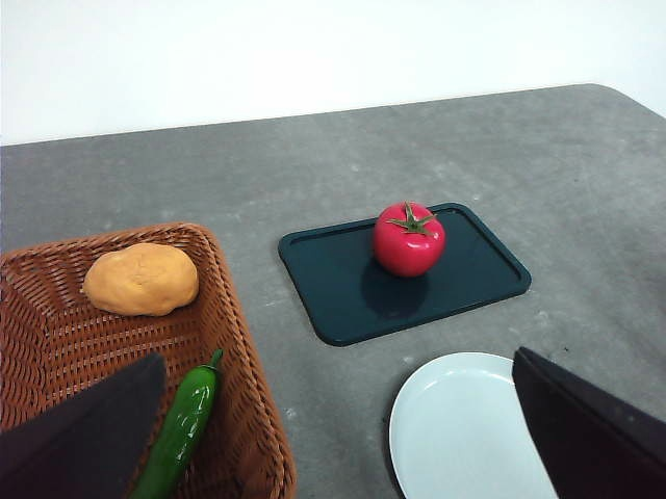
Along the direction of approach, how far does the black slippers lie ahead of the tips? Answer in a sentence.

I can't tell, because I don't see any black slippers.

At which pixel can you see a tomato, and how far away, in centimetres?

(408, 237), 49.6 centimeters

Distance the end effector must still advance to draw even with the green pepper? Answer in a sentence.

Measured along the approach axis, the fingertips are short of the green pepper by 17.3 centimeters.

